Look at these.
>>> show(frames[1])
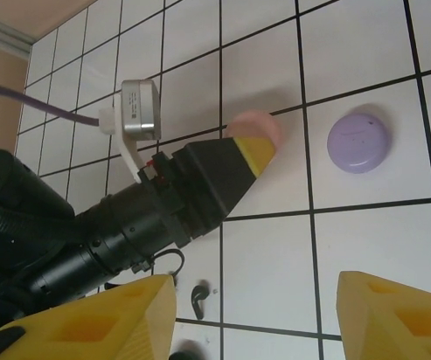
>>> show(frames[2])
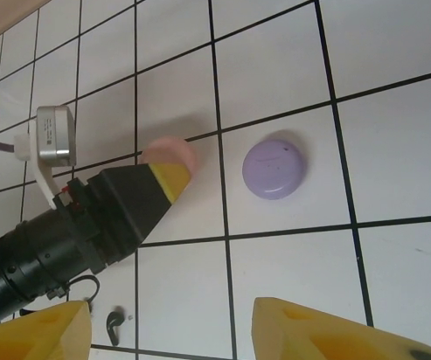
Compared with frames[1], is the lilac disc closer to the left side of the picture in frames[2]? Yes
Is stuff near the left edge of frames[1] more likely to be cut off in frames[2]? Yes
